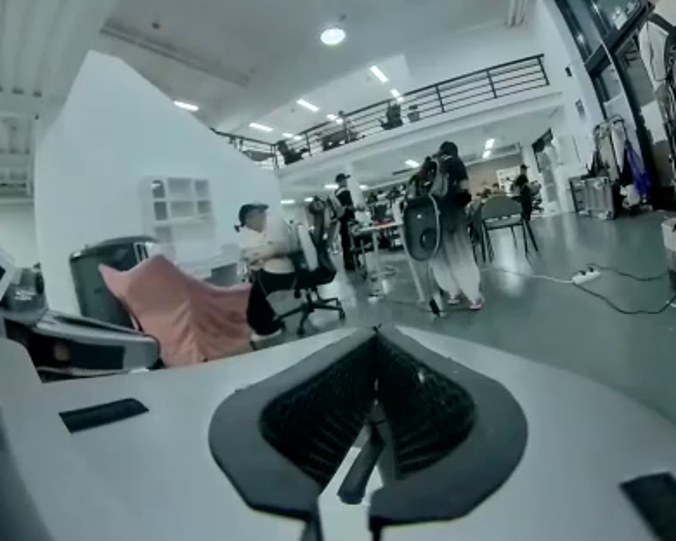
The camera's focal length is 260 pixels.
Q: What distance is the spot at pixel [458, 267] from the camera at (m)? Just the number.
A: 1.782
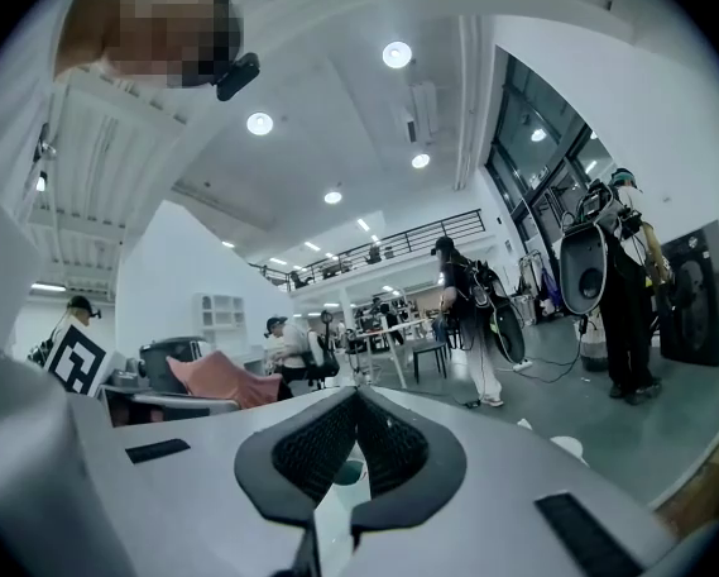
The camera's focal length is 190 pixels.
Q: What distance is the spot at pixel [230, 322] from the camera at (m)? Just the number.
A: 3.148
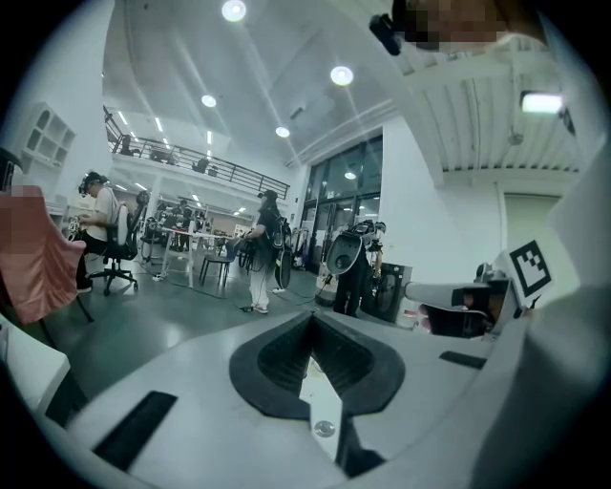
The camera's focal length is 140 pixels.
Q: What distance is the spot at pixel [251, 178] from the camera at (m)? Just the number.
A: 5.446
